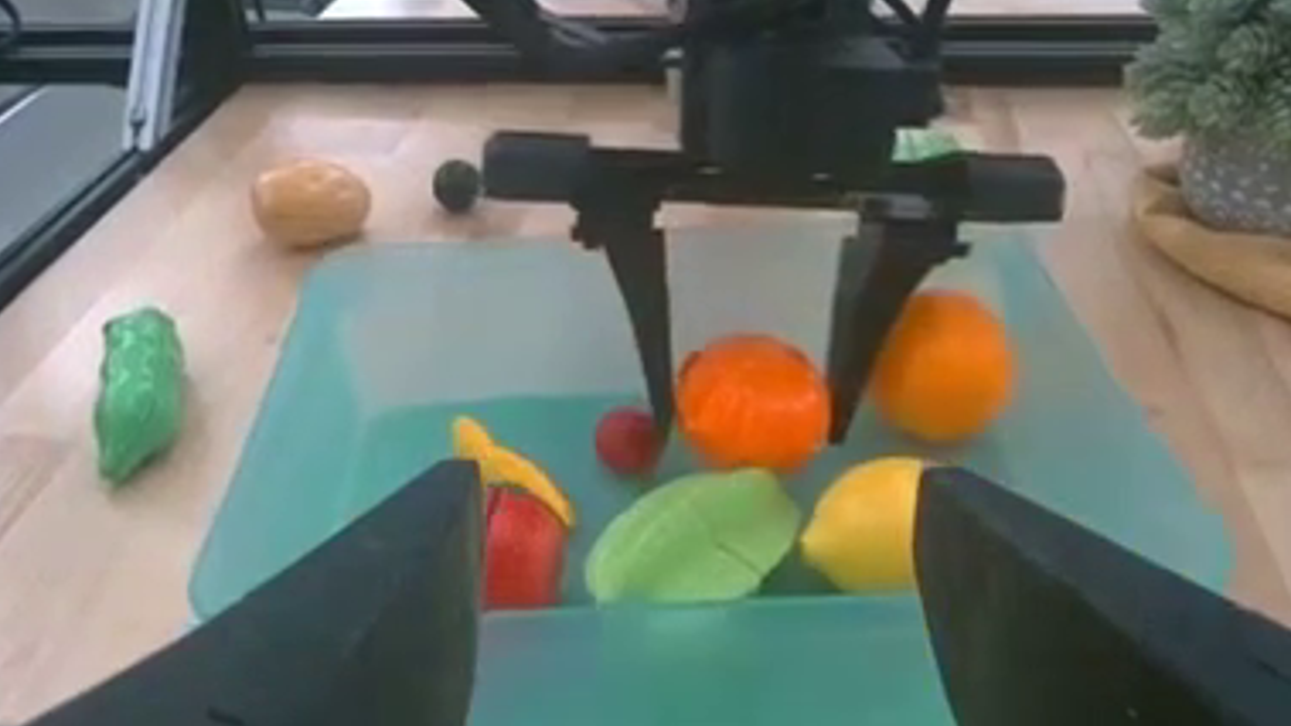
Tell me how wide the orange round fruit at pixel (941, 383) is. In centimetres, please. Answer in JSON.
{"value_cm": 4.6}
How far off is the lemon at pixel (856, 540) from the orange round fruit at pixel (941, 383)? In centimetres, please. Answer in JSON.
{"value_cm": 7.9}
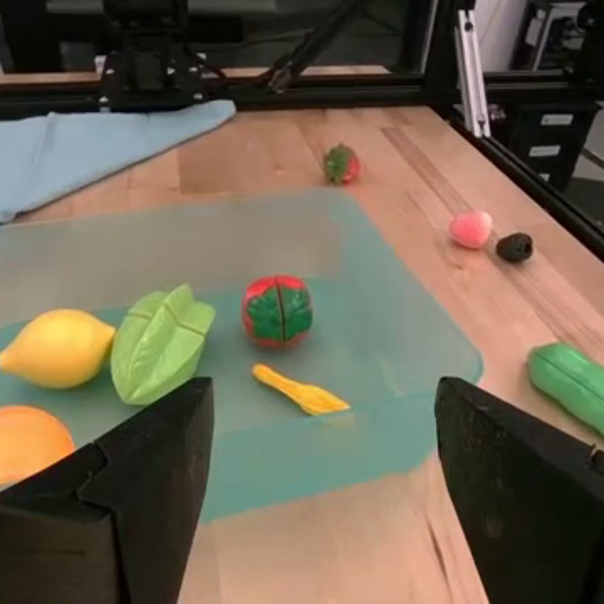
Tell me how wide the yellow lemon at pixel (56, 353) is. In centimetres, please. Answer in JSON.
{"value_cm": 4.6}
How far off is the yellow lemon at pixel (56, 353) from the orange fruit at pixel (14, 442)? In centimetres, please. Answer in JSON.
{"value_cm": 7.5}
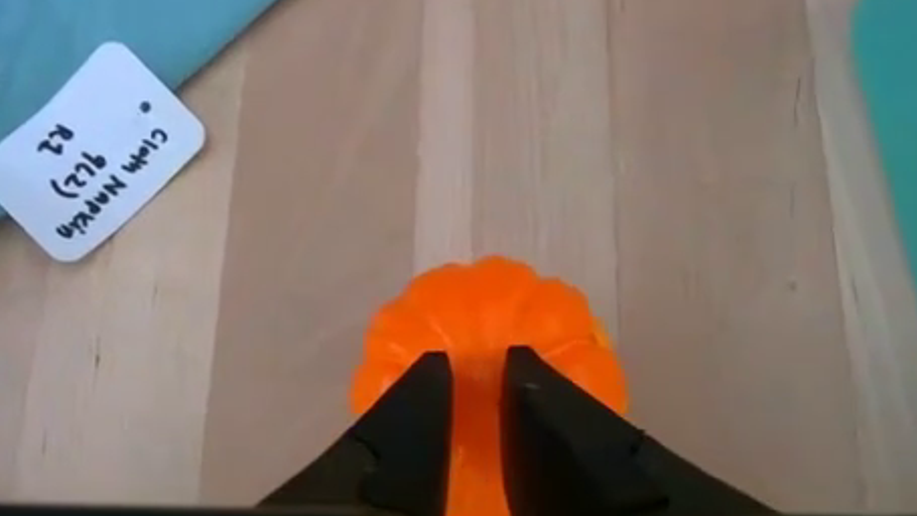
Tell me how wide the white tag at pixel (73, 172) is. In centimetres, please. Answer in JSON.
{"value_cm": 3.4}
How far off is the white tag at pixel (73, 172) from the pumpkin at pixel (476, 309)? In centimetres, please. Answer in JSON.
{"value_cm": 11.0}
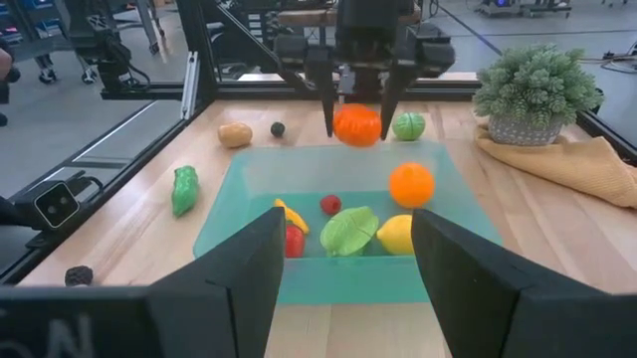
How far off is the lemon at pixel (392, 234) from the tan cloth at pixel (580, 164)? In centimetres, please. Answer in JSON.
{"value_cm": 28.8}
